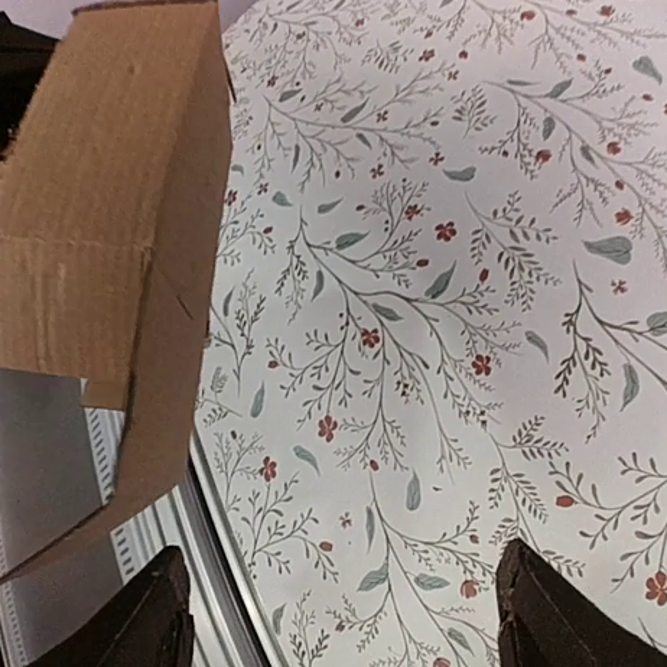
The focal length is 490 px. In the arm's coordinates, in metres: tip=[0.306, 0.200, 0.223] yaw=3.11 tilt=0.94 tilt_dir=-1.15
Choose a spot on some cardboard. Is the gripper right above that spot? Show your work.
Cardboard: pixel (96, 263)
Where the gripper would land: (527, 518)
Gap right in the image: about -0.058 m
Gap up in the image: about 0.076 m
Image right, in the arm's axes = (cos(yaw), sin(yaw)) = (cos(3.11), sin(3.11)) = (-1.000, 0.032)
Image up, in the arm's axes = (-sin(yaw), cos(yaw)) = (-0.032, -1.000)
Move = gap right * image right + gap up * image up = -0.058 * (-1.000, 0.032) + 0.076 * (-0.032, -1.000) = (0.056, -0.078) m
New position = tip + move = (0.306, 0.200) + (0.056, -0.078) = (0.362, 0.122) m
Distance to move = sqrt(0.056^2 + (-0.078)^2) = 0.096 m
Lined up (within 0.02 m)? 0.096 >= 0.02, so no
